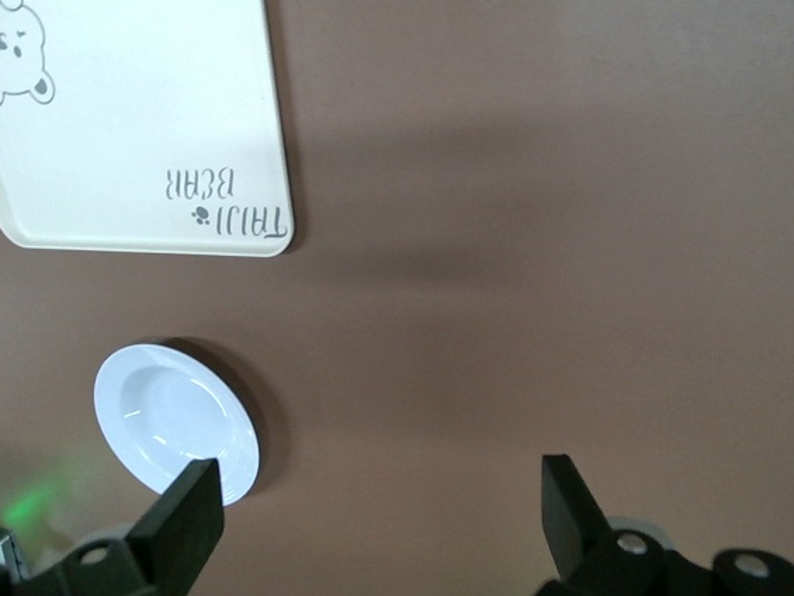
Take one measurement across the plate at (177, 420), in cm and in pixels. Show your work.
Real span ~ 21.7 cm
Edges: (108, 358), (244, 494)
Span in pixels = sqrt((244 - 108)**2 + (494 - 358)**2) = 192 px
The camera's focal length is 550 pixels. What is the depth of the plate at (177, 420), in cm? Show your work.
Depth = focal length * real span / span in pixels = 550 * 21.7 / 192 = 62.2 cm
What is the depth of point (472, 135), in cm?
44.2
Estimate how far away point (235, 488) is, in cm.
62.3
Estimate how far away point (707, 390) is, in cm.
45.7
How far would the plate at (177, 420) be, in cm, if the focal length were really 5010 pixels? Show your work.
Depth = focal length * real span / span in pixels = 5010 * 21.7 / 192 = 566.2 cm
